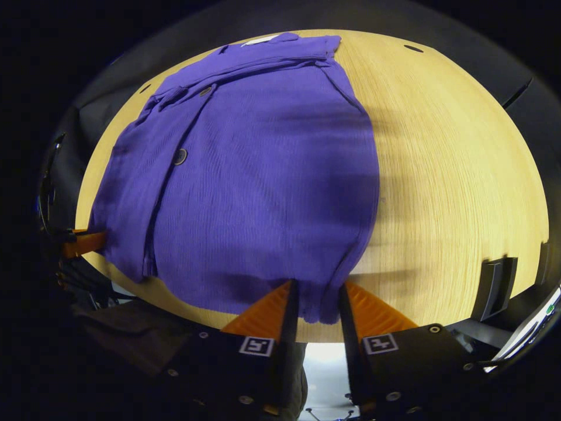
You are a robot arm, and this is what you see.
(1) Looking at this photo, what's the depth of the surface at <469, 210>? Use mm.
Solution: About 106 millimeters.
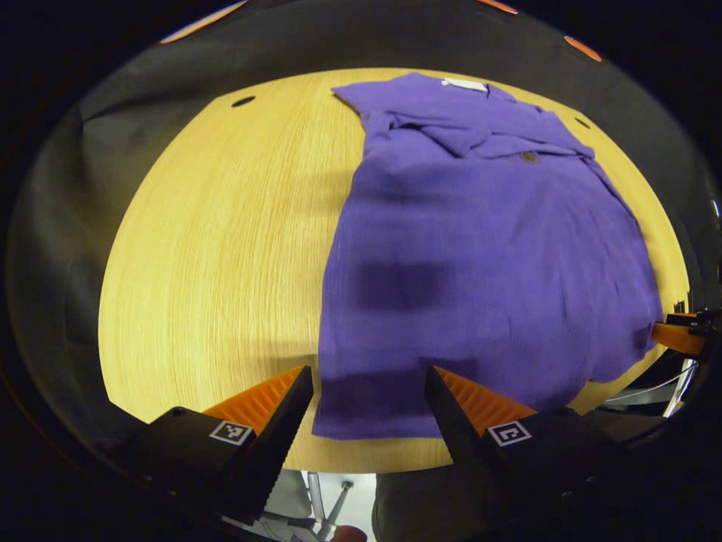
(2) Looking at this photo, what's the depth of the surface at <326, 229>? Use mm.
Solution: About 196 millimeters.
